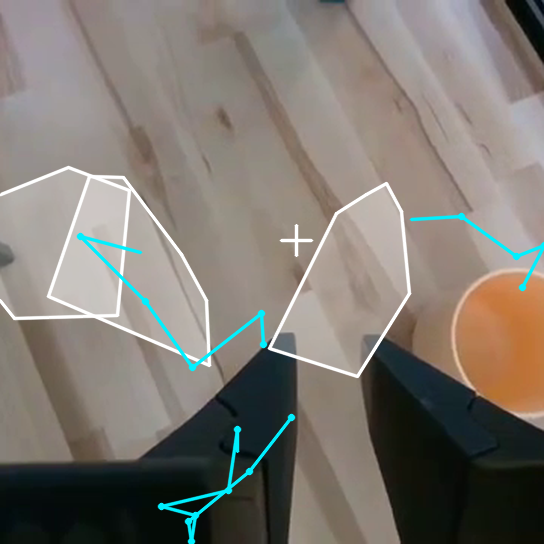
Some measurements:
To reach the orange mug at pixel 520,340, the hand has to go right.
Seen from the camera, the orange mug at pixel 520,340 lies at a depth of 34.5 centimetres.
